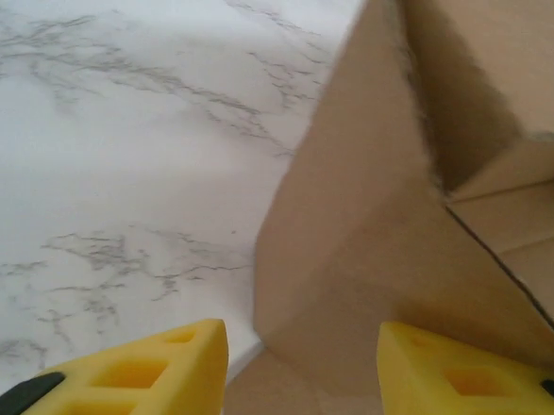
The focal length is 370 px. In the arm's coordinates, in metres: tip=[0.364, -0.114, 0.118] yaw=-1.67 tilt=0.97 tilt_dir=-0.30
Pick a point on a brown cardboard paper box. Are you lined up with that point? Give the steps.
Brown cardboard paper box: pixel (487, 259)
Spot straight below the gripper: (245, 365)
Gap right in the picture ≈ 0.022 m
Gap up in the picture ≈ 0.010 m
Picture right, in the arm's axes = (cos(yaw), sin(yaw)) = (cos(-1.67), sin(-1.67)) = (-0.099, -0.995)
Picture up, in the arm's axes = (-sin(yaw), cos(yaw)) = (0.995, -0.099)
Move = gap right × picture right + gap up × picture up = 0.022 × (-0.099, -0.995) + 0.010 × (0.995, -0.099) = (0.008, -0.023) m
Target = tip + move = (0.364, -0.114) + (0.008, -0.023) = (0.372, -0.137) m
Length of the move = √(0.008² + (-0.023)²) = 0.024 m
Lined up (within 0.02 m)? 0.024 ≥ 0.02, so no
